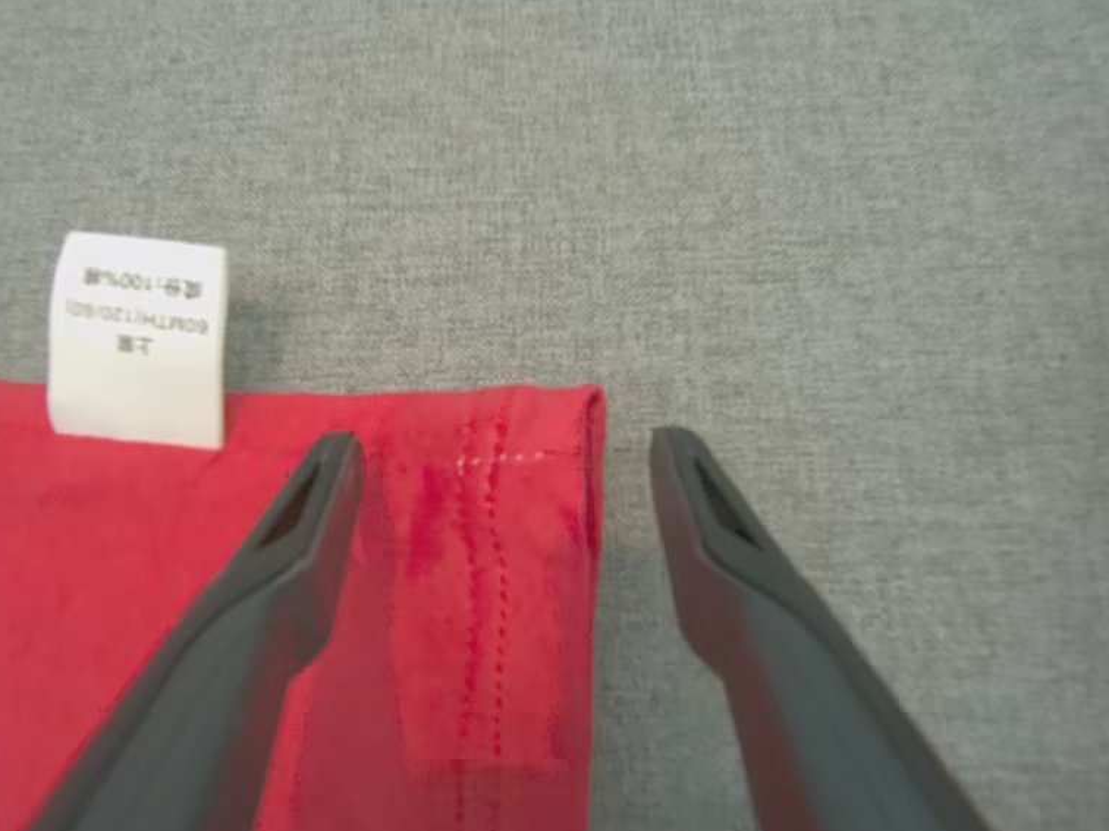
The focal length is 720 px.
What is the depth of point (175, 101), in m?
0.138
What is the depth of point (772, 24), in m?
0.132
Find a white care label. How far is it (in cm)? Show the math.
Position in the image: (141, 287)
Endpoints: (48, 334), (224, 345)
Apparent size = sqrt((224 - 48)**2 + (345 - 334)**2) = 176 px
True size ~ 2.6 cm
Depth = focal length * true size / apparent size = 720 * 2.6 / 176 = 10.6 cm
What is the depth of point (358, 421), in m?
0.116
